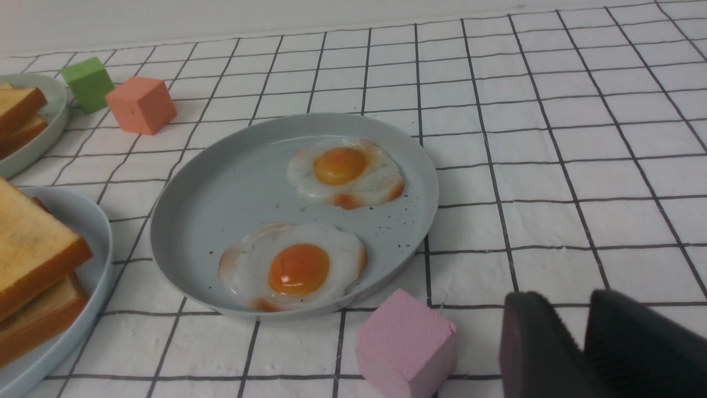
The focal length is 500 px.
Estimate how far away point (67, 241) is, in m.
0.29
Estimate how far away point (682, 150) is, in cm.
34.0
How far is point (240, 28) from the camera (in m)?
0.56
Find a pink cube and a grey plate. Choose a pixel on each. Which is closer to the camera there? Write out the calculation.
Pink cube: pixel (406, 343), depth ≈ 22.1 cm
Grey plate: pixel (221, 194), depth ≈ 36.3 cm
Compare the depths: 22.1 < 36.3
Answer: pink cube
